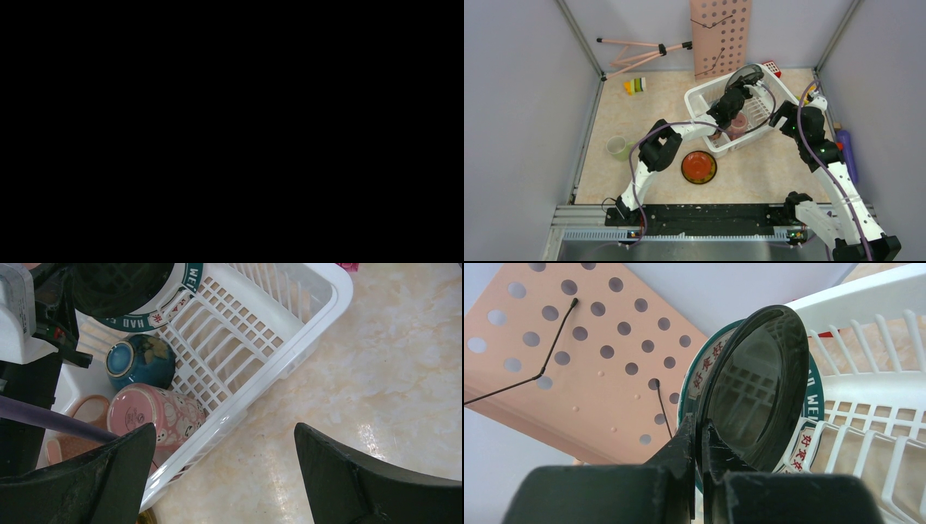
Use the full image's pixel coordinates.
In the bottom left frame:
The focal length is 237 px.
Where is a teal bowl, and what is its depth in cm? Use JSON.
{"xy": [144, 361], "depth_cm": 36.9}
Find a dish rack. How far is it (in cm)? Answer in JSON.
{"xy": [340, 281], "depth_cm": 20.9}
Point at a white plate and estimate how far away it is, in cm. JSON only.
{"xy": [149, 316], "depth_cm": 40.4}
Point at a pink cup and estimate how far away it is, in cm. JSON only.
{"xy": [158, 415], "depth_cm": 27.3}
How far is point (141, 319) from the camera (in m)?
0.399
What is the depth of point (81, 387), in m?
0.364
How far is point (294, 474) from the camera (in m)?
0.331
